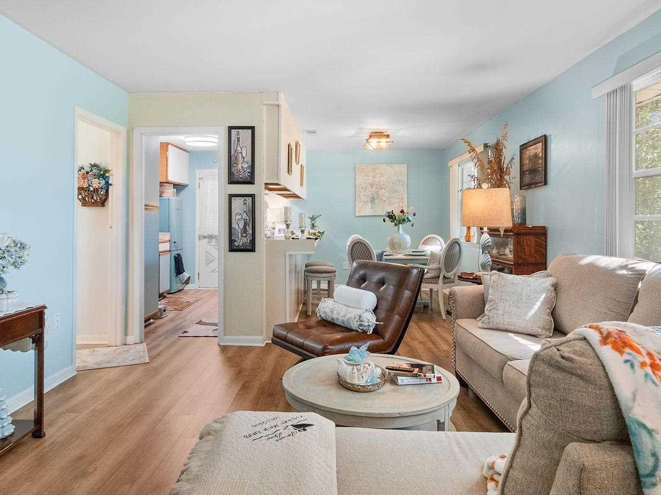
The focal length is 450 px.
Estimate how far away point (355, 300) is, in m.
3.201
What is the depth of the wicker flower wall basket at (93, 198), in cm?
421.9
